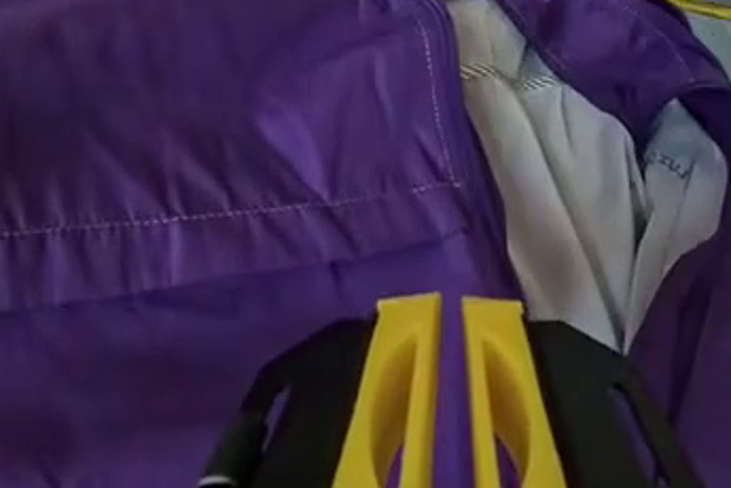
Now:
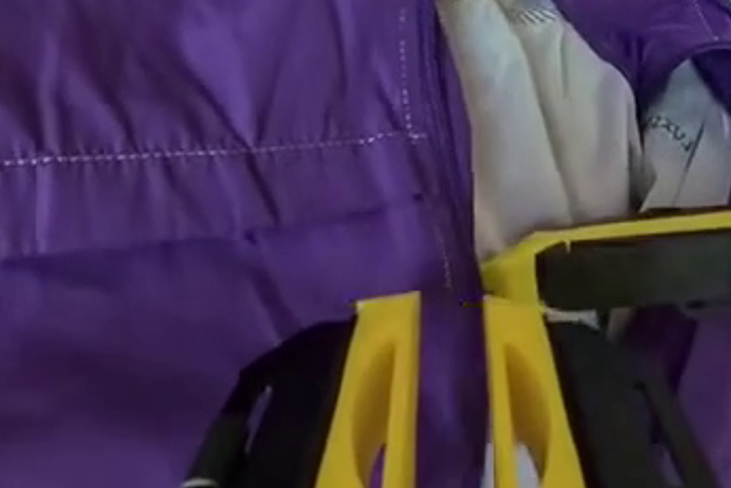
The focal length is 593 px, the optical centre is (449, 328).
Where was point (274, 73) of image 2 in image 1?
[336, 149]
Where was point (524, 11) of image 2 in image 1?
[526, 80]
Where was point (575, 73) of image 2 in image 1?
[577, 126]
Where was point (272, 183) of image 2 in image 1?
[342, 231]
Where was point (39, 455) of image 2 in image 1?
[180, 433]
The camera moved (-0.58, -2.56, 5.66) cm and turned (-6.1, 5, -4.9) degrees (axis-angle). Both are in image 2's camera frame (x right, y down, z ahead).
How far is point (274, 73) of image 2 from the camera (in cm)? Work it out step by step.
Same point in image 1: (336, 149)
Lens distortion: too large to triangulate
Estimated depth ≈ 17.7 cm
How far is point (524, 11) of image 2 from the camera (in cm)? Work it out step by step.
Same point in image 1: (526, 80)
Lens distortion: too large to triangulate
Estimated depth ≈ 29.3 cm
